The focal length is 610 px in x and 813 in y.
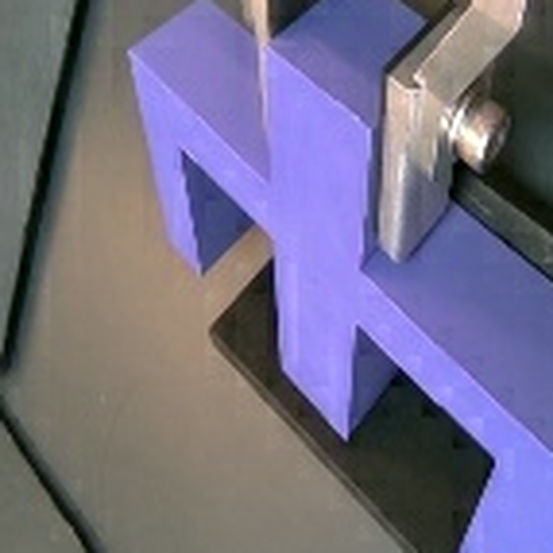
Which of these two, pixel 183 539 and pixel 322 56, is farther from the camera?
pixel 183 539

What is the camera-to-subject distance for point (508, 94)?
19.1 centimetres

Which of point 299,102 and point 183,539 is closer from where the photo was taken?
point 299,102

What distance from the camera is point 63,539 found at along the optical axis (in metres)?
0.327

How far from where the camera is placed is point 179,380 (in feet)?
0.932

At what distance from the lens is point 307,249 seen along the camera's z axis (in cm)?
15.7

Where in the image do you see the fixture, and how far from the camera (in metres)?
[419, 504], 0.185 metres

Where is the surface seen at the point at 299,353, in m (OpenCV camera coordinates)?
(0.008, 0.018, 0.190)

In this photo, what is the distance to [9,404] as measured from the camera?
1.205 ft

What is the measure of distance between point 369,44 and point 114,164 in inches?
7.70

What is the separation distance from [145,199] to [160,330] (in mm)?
47

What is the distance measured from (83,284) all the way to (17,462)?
9.4 cm

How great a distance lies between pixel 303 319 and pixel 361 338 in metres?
0.020

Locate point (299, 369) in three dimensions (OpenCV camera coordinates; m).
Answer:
(0.008, 0.022, 0.194)

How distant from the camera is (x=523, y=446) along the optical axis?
0.123 meters

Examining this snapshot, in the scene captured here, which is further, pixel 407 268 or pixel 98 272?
pixel 98 272

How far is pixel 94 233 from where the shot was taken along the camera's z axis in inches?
12.28

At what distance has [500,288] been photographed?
0.453 ft
